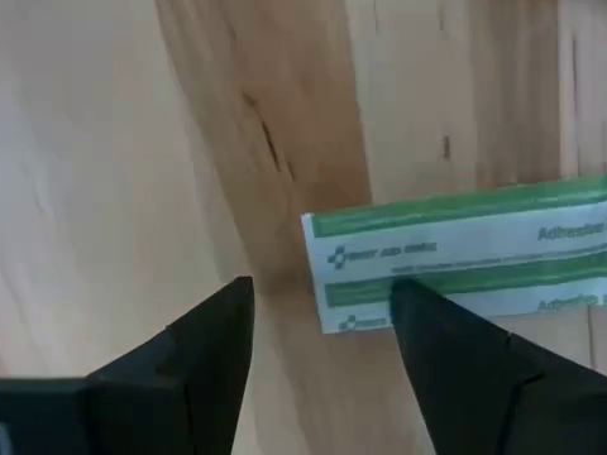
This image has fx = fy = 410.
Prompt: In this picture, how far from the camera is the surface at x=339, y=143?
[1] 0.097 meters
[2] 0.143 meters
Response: [1] 0.097 meters

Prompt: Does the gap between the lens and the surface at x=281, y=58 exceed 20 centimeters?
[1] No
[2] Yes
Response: [1] No

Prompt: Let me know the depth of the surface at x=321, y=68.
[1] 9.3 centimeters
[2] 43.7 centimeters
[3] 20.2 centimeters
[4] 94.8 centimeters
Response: [1] 9.3 centimeters

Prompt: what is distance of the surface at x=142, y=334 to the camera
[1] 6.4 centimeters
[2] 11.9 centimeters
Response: [2] 11.9 centimeters

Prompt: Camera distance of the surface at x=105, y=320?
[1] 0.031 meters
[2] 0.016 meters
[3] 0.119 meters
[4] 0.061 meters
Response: [3] 0.119 meters

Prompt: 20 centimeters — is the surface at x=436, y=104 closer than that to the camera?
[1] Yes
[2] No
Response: [1] Yes

